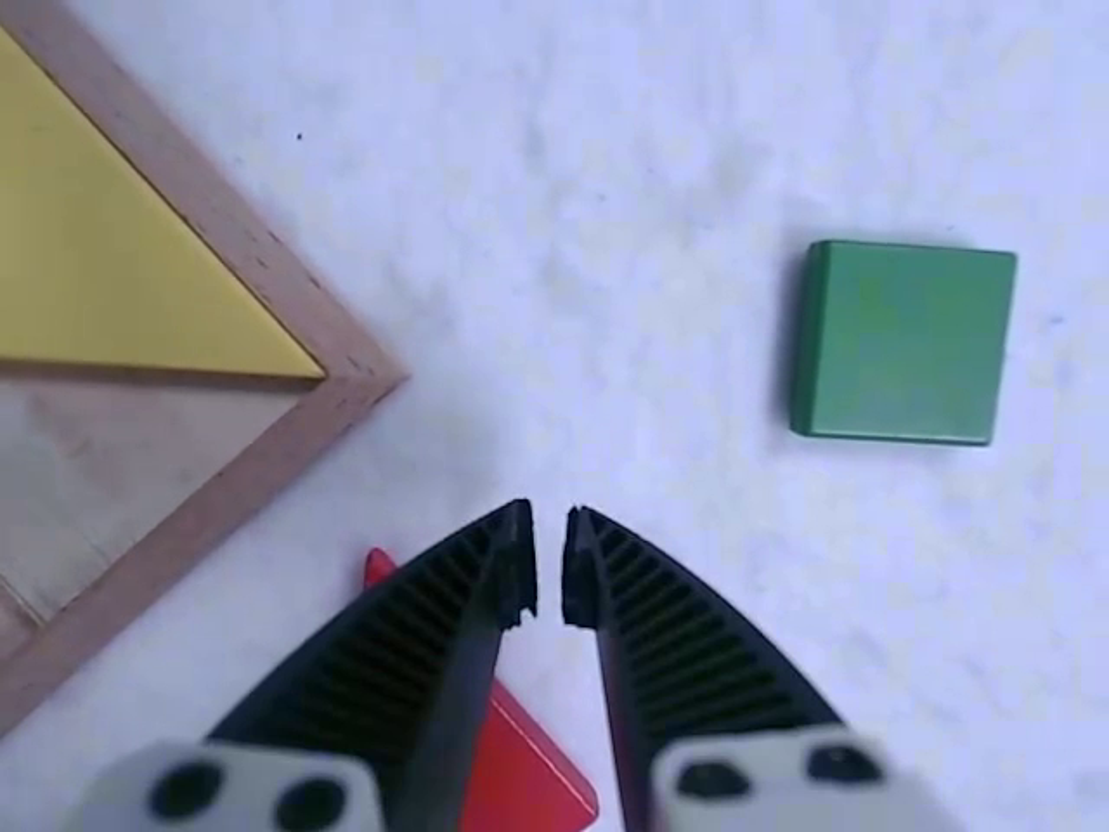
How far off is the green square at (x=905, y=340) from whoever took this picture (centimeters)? 14 centimeters
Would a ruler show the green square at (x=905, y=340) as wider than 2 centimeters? yes
